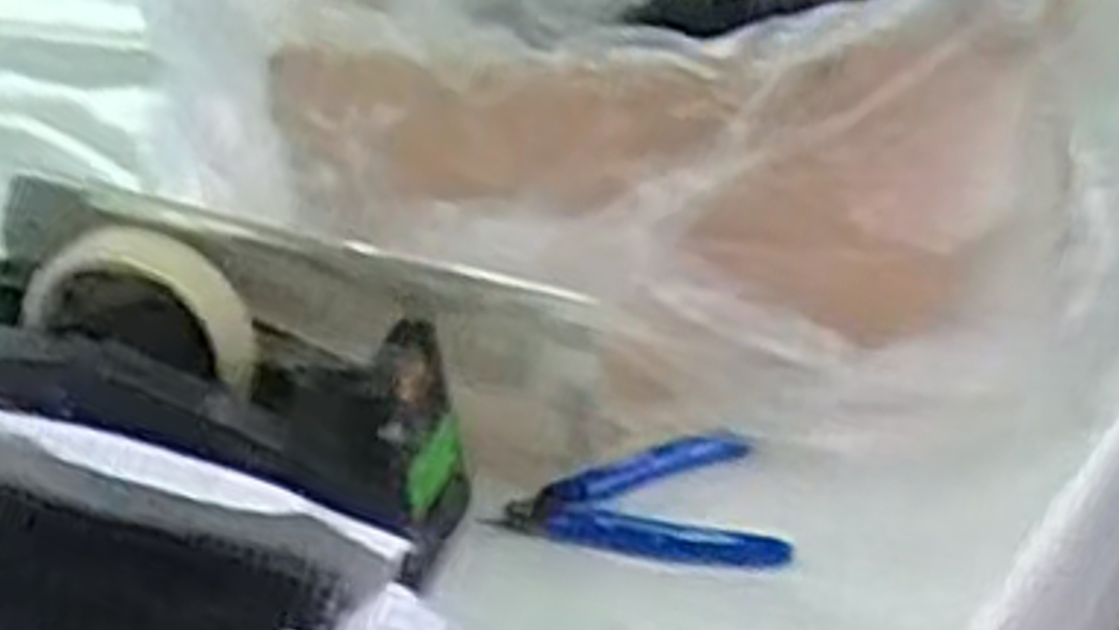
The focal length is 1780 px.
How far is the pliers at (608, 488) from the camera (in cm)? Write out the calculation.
Opposite edges: (500, 526), (791, 544)
Real size across the line of sight ≈ 11.9 cm
Size in pixels = √((791 − 500)² + (544 − 526)²) = 292 px
Distance = focal length × real size / size in pixels = 1780 × 11.9 / 292 = 72.5 cm
